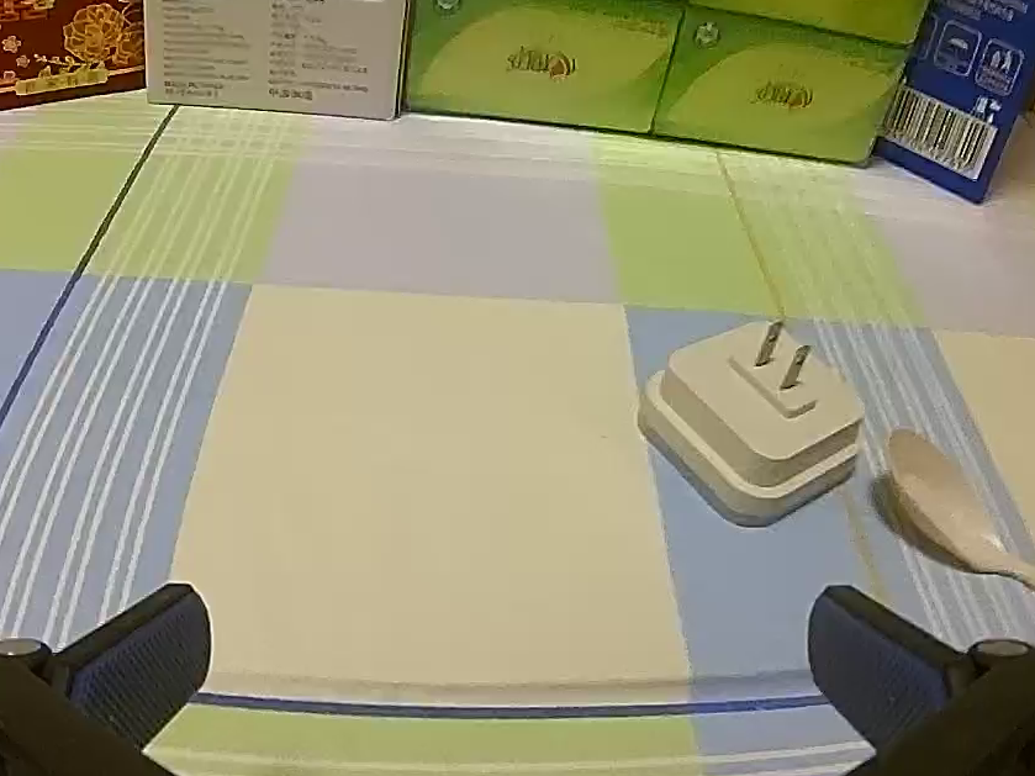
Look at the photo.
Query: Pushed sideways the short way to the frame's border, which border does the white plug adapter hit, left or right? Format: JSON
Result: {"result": "right"}
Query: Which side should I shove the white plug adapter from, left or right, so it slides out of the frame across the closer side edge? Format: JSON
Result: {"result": "left"}
